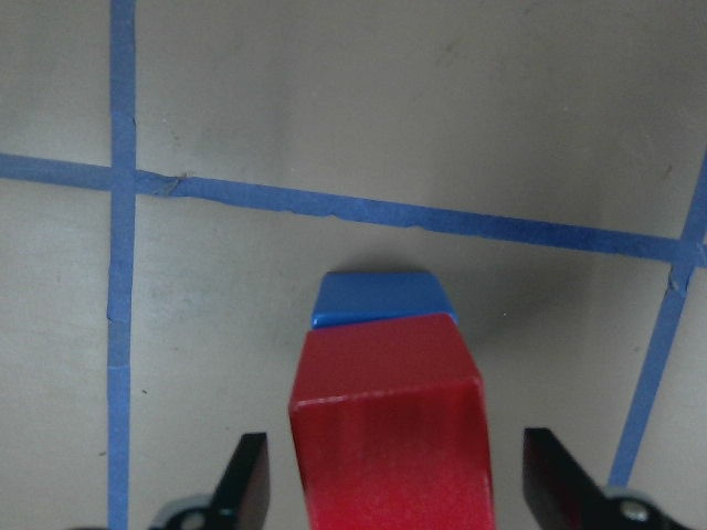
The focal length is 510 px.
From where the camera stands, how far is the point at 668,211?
21.2cm

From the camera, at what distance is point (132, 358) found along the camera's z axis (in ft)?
0.758

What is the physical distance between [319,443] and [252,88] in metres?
0.138

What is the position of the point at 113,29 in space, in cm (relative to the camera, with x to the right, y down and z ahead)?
(-9.3, -9.0, 19.6)

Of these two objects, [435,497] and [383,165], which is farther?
[383,165]

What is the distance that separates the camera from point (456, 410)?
0.129 meters

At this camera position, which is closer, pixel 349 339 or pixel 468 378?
pixel 468 378

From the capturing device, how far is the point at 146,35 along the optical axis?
0.197m

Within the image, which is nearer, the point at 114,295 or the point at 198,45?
the point at 198,45

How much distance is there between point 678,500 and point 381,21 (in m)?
0.260

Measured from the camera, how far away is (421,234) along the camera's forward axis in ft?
0.707

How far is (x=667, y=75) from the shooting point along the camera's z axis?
0.199m

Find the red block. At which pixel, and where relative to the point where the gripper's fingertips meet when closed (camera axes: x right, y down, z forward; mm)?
(387, 424), offset (-4, -17, -30)

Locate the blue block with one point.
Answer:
[382, 298]

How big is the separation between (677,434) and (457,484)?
0.540ft

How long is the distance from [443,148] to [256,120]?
0.075 metres

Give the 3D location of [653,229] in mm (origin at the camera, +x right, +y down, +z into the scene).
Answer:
(124, -15, 214)

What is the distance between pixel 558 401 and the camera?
235mm

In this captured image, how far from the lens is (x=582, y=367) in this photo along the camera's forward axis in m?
0.230
